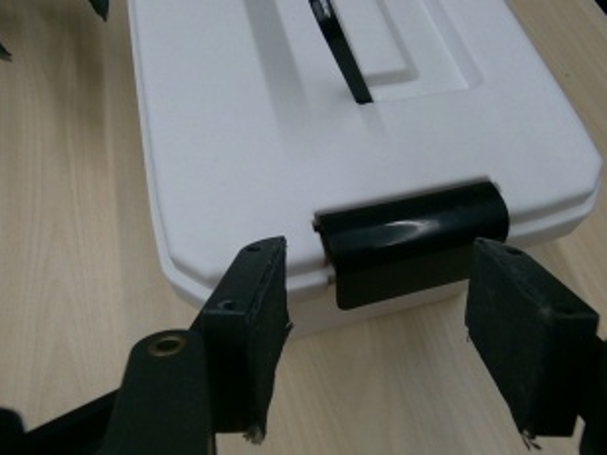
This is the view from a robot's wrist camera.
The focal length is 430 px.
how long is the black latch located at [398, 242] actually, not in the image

Approx. 0.067m.

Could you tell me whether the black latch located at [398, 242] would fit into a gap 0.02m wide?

Nope.

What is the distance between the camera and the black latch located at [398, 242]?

Approx. 0.151m.

